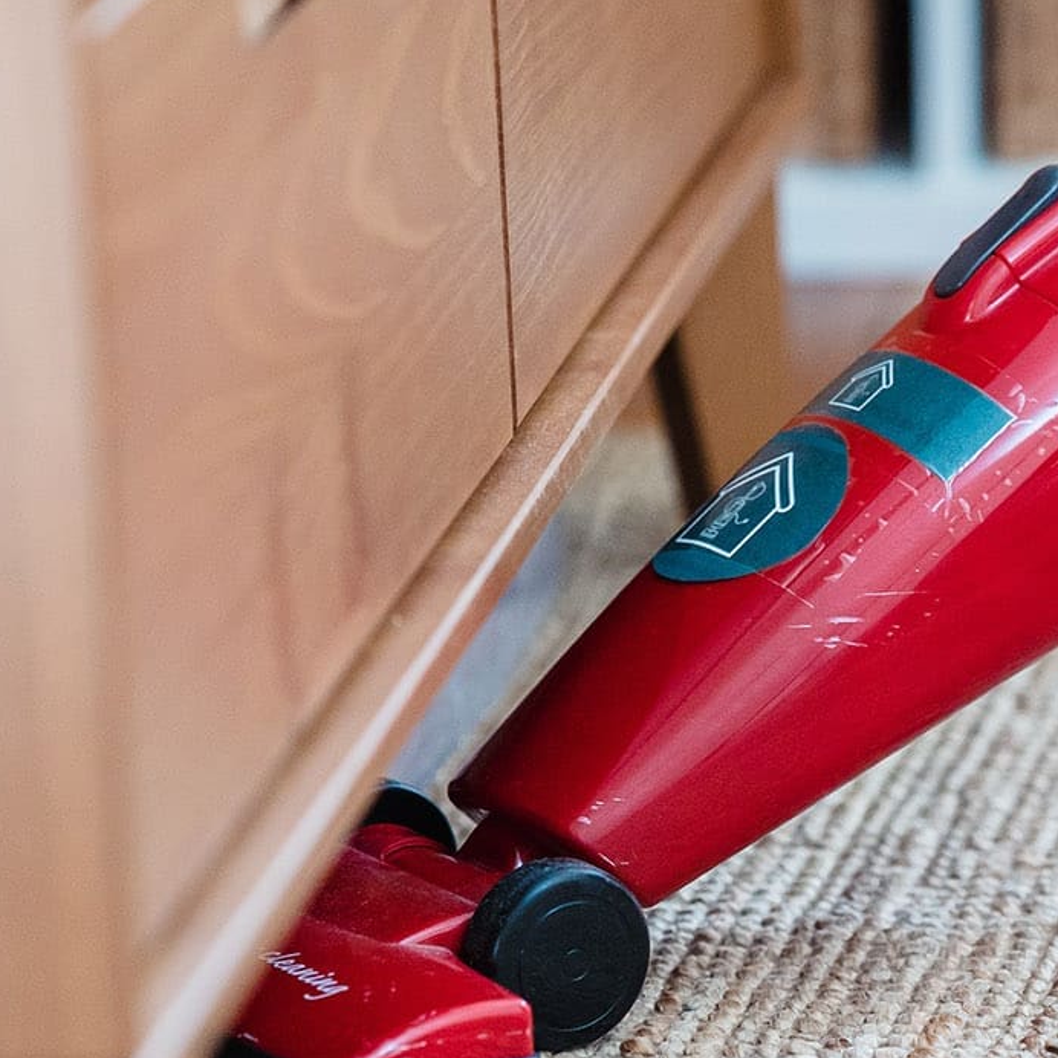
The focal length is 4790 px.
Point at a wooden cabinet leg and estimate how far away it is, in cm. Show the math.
Location: (730, 361)
Endpoints: (694, 506), (768, 196)
Size in the image = √((768 − 694)² + (506 − 196)²) = 319 px
Physical size ≈ 10.4 cm
Distance = focal length × physical size ÷ size in the image = 4790 × 10.4 ÷ 319 = 156.2 cm
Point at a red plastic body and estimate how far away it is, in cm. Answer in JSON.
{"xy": [1037, 486], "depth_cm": 122.8}
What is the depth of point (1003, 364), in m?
1.23
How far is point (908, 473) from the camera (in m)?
1.23
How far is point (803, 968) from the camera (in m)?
1.28
